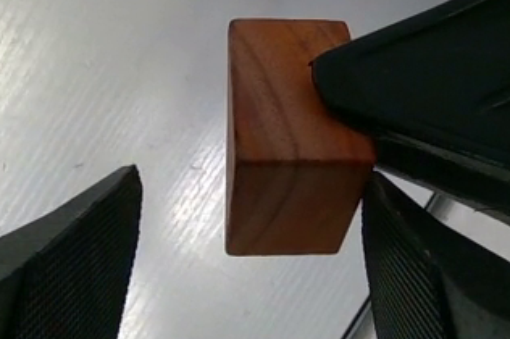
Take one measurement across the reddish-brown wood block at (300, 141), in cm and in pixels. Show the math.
Actual size ≈ 5.7 cm
Endpoints: (299, 253), (303, 21)
Size in the image = √((303 - 299)² + (253 - 21)²) = 232 px
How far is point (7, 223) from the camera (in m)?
0.296
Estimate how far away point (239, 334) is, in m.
0.331
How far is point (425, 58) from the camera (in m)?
0.136
